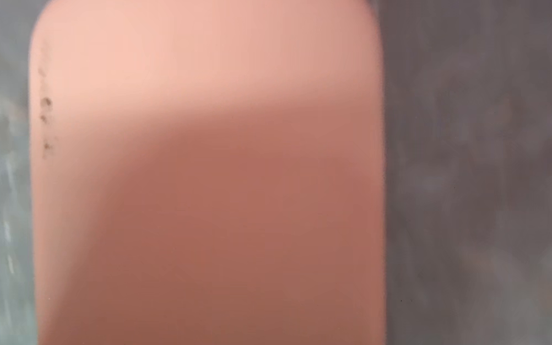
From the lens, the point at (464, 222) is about 10cm away.
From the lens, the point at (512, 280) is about 11cm away.
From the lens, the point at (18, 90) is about 9cm away.
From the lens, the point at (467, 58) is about 10cm away.
